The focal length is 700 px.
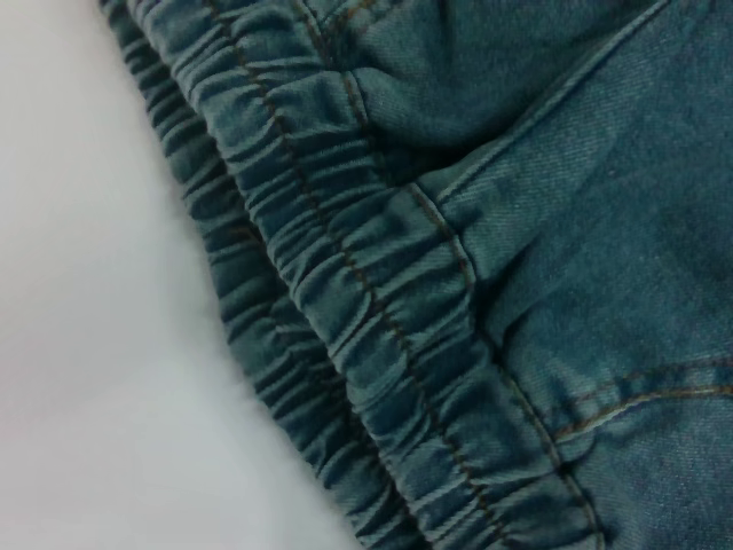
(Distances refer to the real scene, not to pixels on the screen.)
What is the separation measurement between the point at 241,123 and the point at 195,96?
0.014 meters

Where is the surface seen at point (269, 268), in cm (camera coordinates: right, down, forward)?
(-2.6, -0.3, 20.7)

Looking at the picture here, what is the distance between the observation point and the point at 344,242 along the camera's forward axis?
194 millimetres

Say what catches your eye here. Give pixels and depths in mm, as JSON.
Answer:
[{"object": "puckered waist", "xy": [378, 332], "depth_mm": 189}]

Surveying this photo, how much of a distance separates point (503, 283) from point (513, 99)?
2.18 inches

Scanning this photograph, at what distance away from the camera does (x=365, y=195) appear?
200 mm

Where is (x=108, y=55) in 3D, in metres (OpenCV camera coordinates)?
(-0.075, -0.067, 0.212)

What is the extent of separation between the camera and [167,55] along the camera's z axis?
19.5 centimetres

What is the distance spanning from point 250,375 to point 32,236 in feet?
0.251

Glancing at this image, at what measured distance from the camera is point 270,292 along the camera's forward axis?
20.6 centimetres

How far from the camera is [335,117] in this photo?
19.8 cm

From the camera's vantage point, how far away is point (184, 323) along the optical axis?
0.676 feet

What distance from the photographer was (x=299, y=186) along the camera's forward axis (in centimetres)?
19.8

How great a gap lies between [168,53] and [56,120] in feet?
0.142

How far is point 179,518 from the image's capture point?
0.202 meters
